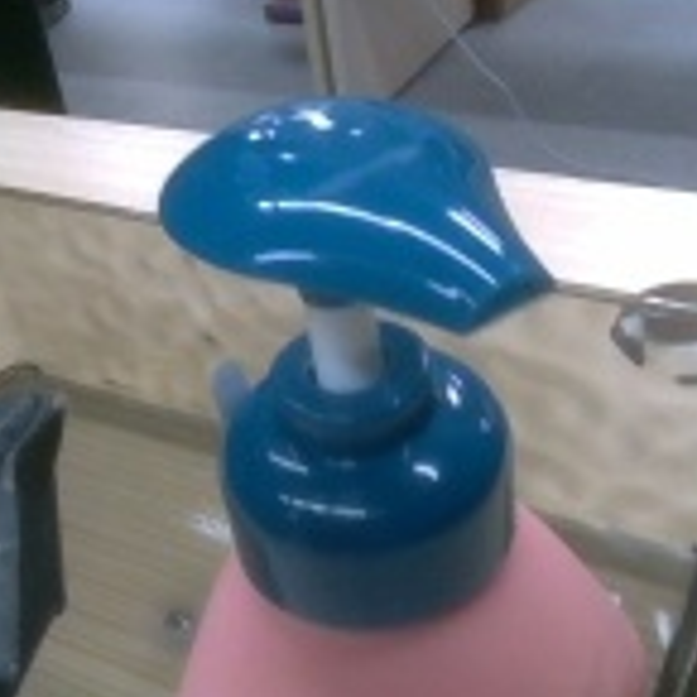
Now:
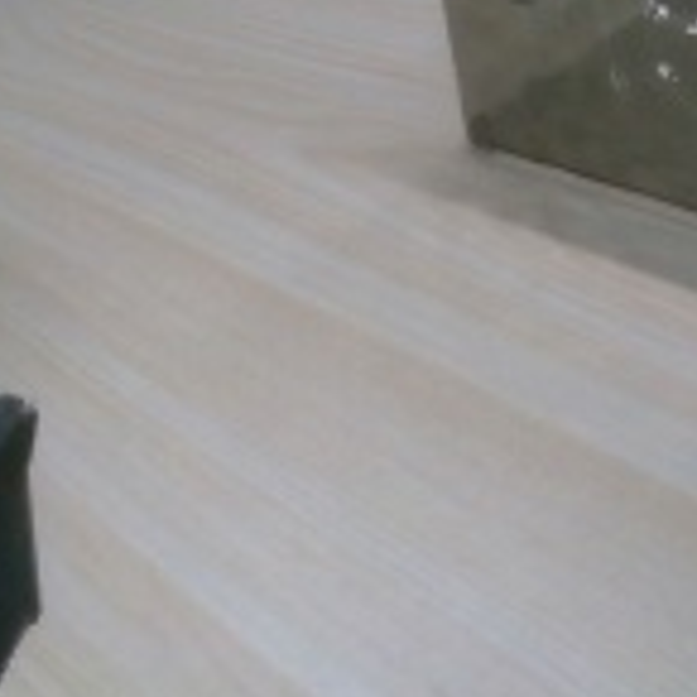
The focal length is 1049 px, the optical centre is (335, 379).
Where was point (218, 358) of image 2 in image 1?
out of view
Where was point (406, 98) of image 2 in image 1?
out of view
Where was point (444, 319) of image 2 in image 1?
out of view
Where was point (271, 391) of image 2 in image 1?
out of view
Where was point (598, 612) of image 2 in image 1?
out of view
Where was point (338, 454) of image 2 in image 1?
out of view
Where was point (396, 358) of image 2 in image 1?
out of view
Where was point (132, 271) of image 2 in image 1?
out of view
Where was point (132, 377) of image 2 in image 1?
out of view
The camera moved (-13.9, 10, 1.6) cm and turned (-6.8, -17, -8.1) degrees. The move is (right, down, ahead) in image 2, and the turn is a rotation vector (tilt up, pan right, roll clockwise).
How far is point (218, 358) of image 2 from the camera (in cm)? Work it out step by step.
In image 1: out of view, so can't triangulate
Estimated depth ≈ 27.5 cm
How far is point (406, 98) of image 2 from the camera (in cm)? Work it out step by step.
In image 1: out of view, so can't triangulate
Estimated depth ≈ 35.1 cm
